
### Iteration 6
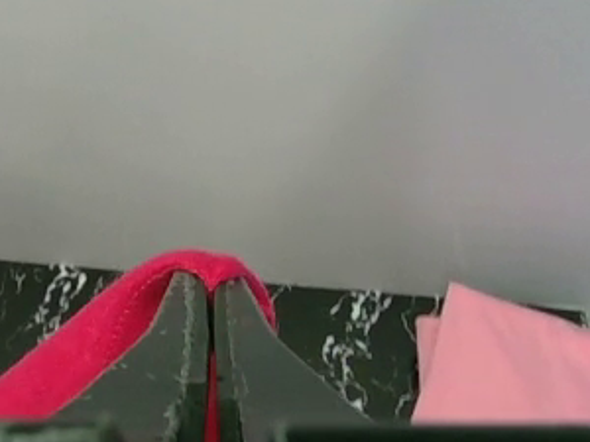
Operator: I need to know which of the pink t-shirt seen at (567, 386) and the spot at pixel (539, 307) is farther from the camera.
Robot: The spot at pixel (539, 307).

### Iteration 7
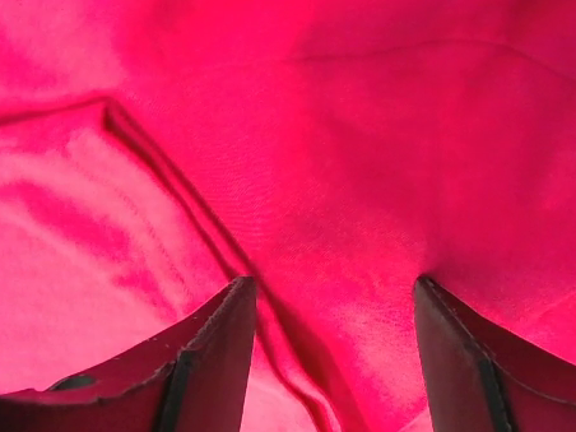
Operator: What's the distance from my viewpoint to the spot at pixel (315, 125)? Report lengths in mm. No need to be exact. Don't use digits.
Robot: One hundred twenty-seven millimetres.
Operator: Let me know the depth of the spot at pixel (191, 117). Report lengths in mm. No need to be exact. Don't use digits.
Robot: One hundred thirty-two millimetres.
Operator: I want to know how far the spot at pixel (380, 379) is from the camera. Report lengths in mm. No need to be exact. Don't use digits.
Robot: One hundred fifty-nine millimetres.
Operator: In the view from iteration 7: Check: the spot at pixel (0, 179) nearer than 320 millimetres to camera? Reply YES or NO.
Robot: YES.
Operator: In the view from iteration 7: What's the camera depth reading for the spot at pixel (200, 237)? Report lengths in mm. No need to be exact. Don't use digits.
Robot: One hundred forty-seven millimetres.
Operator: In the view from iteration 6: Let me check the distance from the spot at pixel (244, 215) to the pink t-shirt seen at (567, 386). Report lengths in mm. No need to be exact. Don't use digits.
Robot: Three hundred fifty-seven millimetres.
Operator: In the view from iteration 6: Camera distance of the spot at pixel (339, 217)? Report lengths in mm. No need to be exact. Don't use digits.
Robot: Eight hundred twenty-seven millimetres.
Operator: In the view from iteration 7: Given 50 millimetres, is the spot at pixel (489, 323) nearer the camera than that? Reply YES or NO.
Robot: NO.
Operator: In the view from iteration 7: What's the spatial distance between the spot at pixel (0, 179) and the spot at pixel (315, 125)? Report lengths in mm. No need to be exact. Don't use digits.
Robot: Ninety-four millimetres.
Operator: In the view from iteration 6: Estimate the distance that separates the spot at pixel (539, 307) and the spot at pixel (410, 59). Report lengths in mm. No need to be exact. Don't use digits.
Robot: Three hundred fifty-nine millimetres.
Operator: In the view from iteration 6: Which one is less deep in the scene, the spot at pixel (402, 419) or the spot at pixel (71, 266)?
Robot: The spot at pixel (402, 419).
